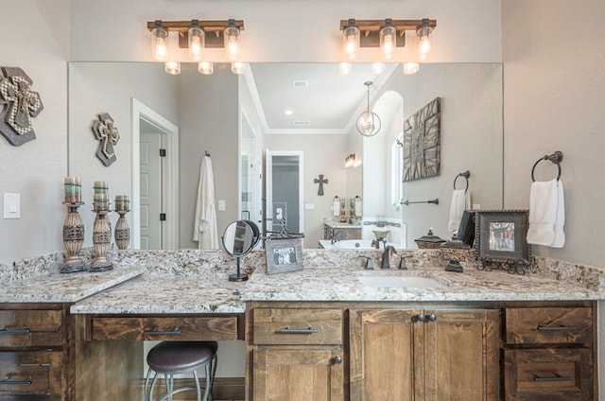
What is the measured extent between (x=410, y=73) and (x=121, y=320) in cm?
210

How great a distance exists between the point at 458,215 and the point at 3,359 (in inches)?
95.8

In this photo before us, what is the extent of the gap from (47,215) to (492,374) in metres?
2.39

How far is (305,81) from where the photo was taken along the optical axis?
2.00 m

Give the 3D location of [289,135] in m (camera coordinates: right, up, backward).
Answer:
(-0.10, 0.51, -2.28)

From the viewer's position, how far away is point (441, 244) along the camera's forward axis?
1.84 meters

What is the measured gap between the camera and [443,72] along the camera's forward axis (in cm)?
187

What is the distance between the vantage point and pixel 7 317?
1226mm

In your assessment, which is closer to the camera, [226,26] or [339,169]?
[226,26]

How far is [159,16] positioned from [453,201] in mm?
2204

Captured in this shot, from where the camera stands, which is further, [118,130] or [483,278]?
[118,130]

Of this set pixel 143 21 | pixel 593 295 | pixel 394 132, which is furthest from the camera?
pixel 394 132

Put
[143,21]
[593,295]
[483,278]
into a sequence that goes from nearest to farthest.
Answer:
[593,295]
[483,278]
[143,21]

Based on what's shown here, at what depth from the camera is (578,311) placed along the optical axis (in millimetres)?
1239

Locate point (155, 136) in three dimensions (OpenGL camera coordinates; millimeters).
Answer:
(-1006, 437, -1982)

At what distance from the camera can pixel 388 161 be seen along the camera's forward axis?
227cm

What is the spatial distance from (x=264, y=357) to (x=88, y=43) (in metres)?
2.09

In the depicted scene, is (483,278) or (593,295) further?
(483,278)

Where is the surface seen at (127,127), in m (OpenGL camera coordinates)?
(-1.16, 0.49, -1.92)

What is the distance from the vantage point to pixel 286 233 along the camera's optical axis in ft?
6.44

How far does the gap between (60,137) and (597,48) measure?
109 inches

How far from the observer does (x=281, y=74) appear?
194 centimetres

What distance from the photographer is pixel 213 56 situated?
183 centimetres
